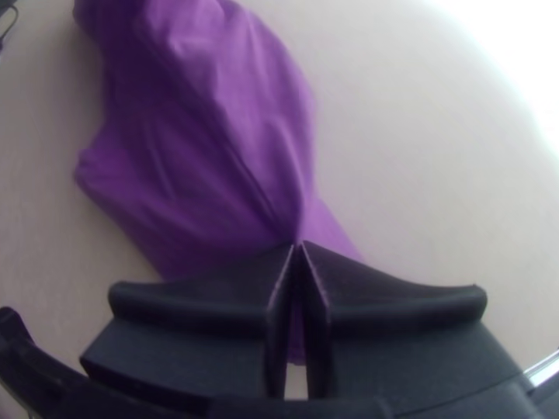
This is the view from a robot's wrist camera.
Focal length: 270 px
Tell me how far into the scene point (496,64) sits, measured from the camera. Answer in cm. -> 23 cm
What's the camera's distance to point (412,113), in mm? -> 203 mm
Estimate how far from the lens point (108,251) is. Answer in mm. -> 171 mm
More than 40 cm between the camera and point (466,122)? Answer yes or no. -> No
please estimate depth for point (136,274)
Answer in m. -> 0.17 m
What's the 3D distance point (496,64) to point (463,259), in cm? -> 28 cm
